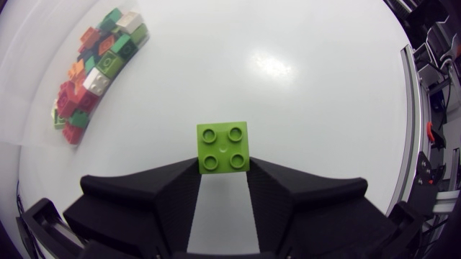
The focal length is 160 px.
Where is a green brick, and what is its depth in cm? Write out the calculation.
Position in the image: (221, 137)
Edge pixels: (198, 149), (248, 146)
Apparent span = √((248 − 198)² + (149 − 146)²) = 50 px
Actual span ≈ 3.0 cm
Distance from the camera = focal length × actual span / apparent span = 160 × 3.0 / 50 = 9.6 cm
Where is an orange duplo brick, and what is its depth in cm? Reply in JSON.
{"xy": [106, 44], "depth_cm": 15.5}
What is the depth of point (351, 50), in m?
0.195
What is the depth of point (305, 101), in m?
0.178
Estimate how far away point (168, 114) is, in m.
0.185
